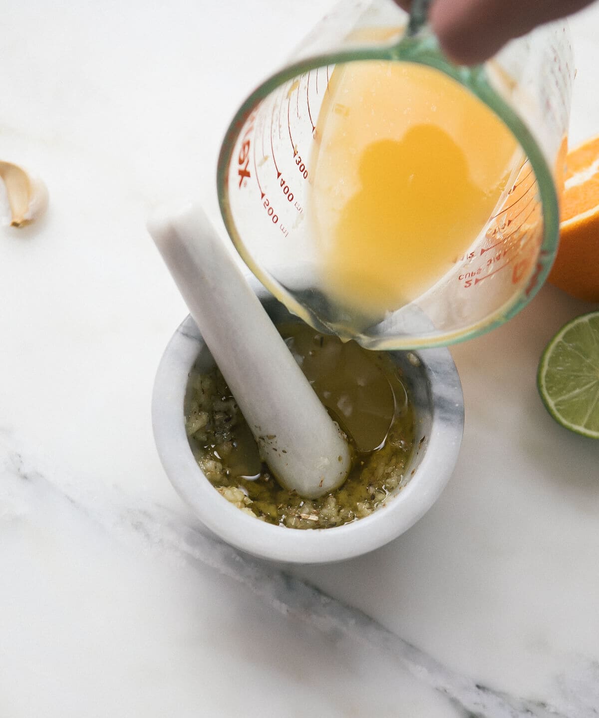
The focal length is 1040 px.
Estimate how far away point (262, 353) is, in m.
0.360
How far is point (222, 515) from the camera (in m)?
0.351
